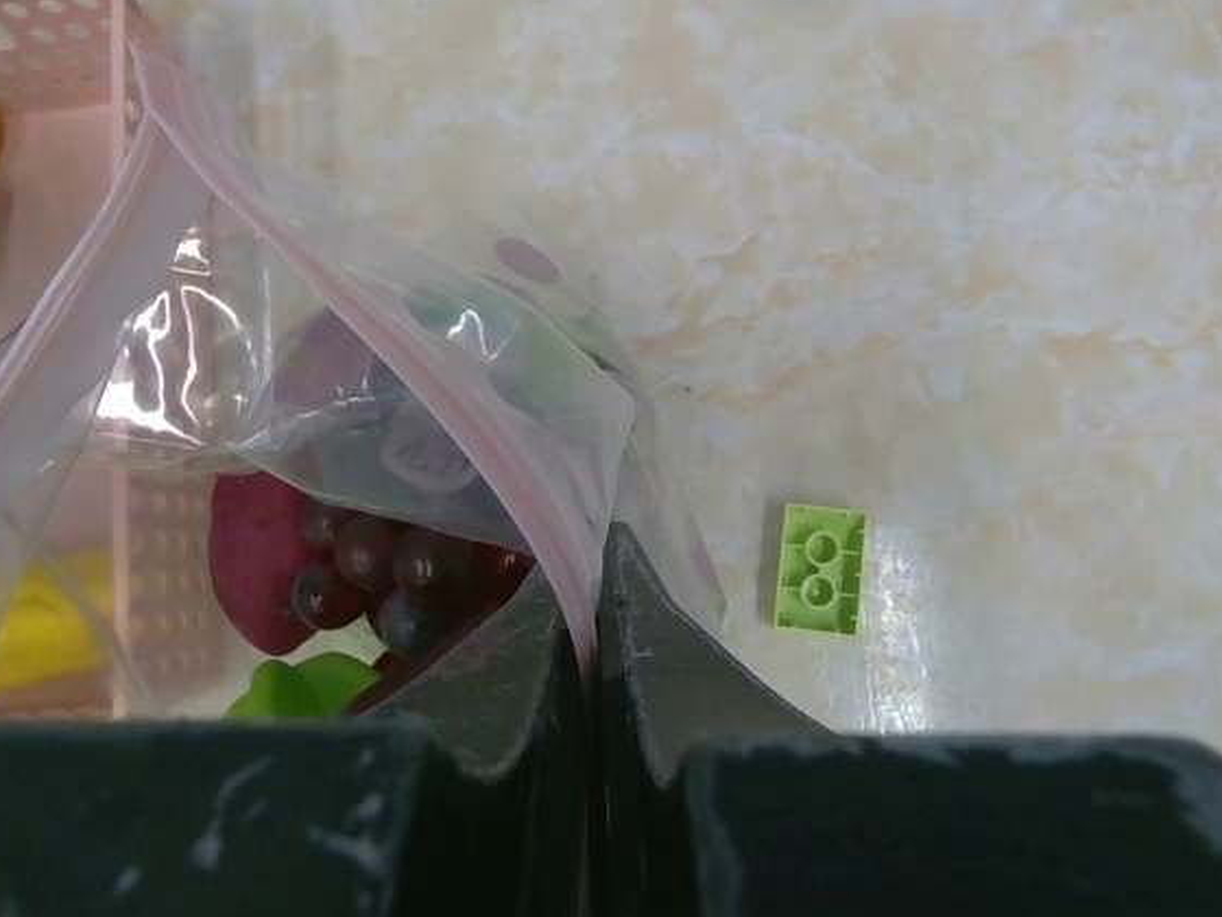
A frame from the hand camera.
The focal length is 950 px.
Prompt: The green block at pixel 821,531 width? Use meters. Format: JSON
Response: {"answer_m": 0.030}

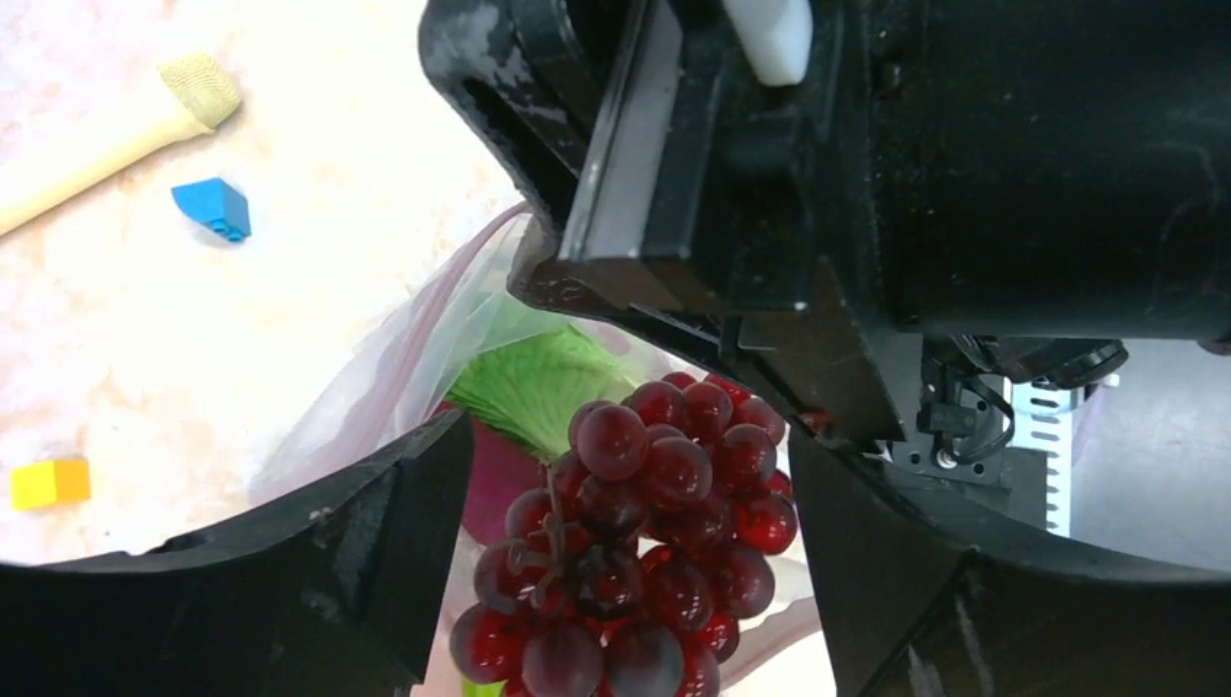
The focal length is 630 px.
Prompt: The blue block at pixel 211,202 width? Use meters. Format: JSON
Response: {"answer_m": 0.030}

